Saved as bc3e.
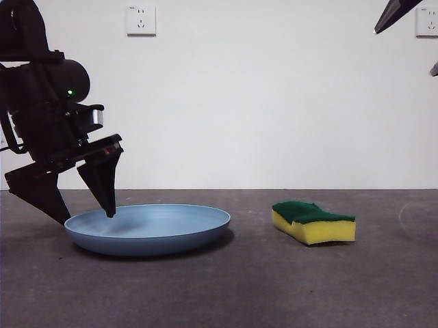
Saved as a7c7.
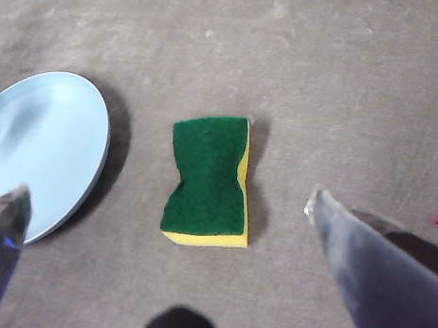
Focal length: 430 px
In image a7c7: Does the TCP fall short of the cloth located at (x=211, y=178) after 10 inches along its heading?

no

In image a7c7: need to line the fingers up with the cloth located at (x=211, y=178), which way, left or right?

right

